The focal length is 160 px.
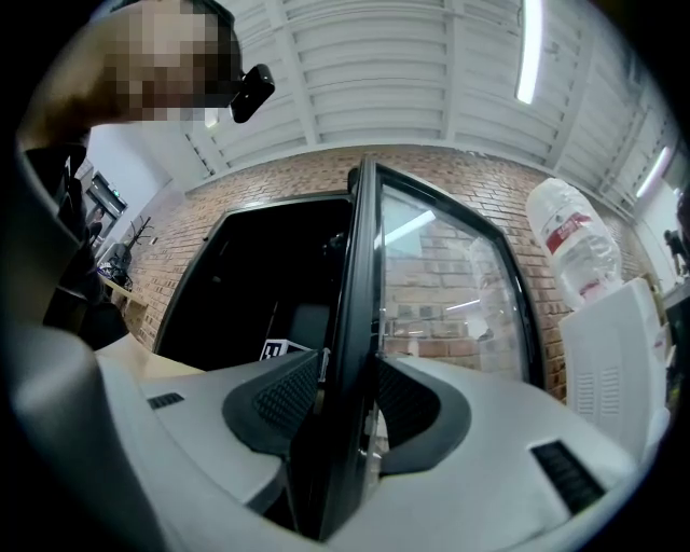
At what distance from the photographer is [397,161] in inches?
41.34

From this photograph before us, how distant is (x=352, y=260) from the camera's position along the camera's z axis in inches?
5.24

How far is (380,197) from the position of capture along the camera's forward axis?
0.648 ft

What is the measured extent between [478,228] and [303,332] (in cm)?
54.4

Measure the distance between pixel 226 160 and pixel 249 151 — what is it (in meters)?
0.472

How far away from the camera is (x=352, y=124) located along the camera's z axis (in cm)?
141.8

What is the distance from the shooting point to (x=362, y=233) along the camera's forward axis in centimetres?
14.4

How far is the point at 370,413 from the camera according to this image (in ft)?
0.304

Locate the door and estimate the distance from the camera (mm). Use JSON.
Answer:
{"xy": [362, 259], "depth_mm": 135}

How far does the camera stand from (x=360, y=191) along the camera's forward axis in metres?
0.175

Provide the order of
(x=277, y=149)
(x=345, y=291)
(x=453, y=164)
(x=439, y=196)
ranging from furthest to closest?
(x=277, y=149) → (x=453, y=164) → (x=439, y=196) → (x=345, y=291)

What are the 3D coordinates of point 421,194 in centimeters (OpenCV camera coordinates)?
(12.8, -13.2, 24.5)

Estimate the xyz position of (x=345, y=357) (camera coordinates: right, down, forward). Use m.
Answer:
(0.000, 0.059, 0.105)

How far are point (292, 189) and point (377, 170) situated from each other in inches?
39.89

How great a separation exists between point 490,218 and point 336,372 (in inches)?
40.26

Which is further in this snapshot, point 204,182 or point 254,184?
point 204,182

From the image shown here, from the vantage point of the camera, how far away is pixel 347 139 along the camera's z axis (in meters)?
1.571

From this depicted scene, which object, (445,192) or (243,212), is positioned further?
(243,212)
